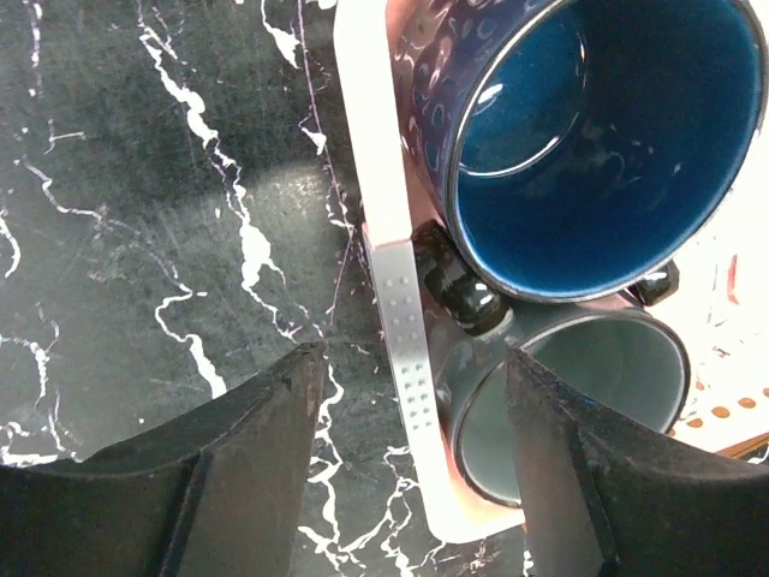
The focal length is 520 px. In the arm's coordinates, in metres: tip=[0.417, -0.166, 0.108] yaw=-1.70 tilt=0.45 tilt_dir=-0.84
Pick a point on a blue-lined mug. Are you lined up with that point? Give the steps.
Blue-lined mug: pixel (582, 105)
Spot straight below the gripper: (409, 353)
Offset right in the image ≈ 0.091 m
Offset up in the image ≈ 0.051 m
Image right, in the arm's axes = (cos(yaw), sin(yaw)) = (cos(-1.70), sin(-1.70)) = (-0.129, -0.992)
Image up, in the arm's axes = (-sin(yaw), cos(yaw)) = (0.992, -0.129)
Move = offset right · image right + offset up · image up = 0.091 · (-0.129, -0.992) + 0.051 · (0.992, -0.129) = (0.039, -0.097) m
New position = tip + move = (0.417, -0.166) + (0.039, -0.097) = (0.456, -0.263) m
Length of the move = √(0.039² + (-0.097)²) = 0.105 m
Lined up (within 0.02 m)? 0.105 ≥ 0.02, so no
